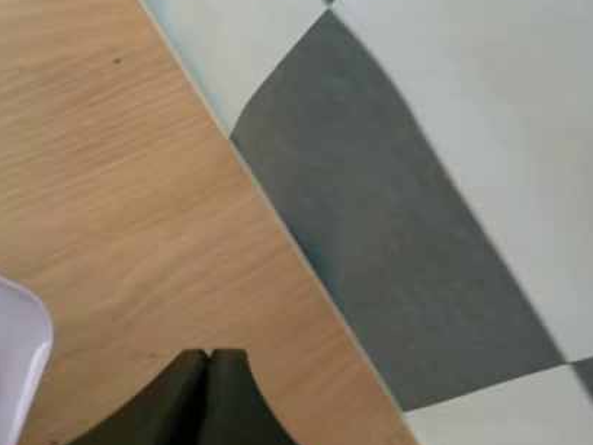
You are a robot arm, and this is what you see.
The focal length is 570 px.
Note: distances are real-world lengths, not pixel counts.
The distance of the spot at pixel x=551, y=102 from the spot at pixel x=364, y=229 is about 97 mm.
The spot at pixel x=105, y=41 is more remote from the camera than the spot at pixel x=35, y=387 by 72 mm.
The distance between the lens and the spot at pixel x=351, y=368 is 251 mm.
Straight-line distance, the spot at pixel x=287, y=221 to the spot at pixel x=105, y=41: 122 mm.
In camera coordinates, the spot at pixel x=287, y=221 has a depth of 265 mm.
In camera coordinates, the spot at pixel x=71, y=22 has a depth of 259 mm.
